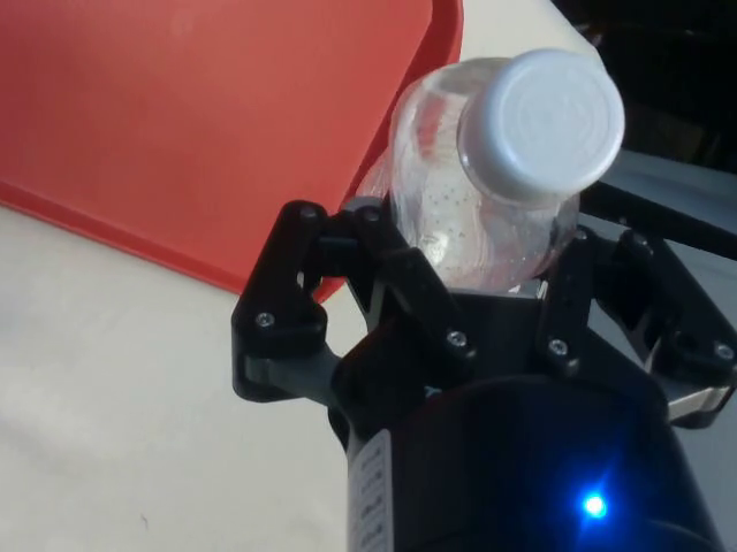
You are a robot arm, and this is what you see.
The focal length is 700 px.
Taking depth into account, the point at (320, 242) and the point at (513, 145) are 5.6 cm apart.
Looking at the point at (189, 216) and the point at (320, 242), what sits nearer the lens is the point at (320, 242).
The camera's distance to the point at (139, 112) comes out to 40.1 cm.
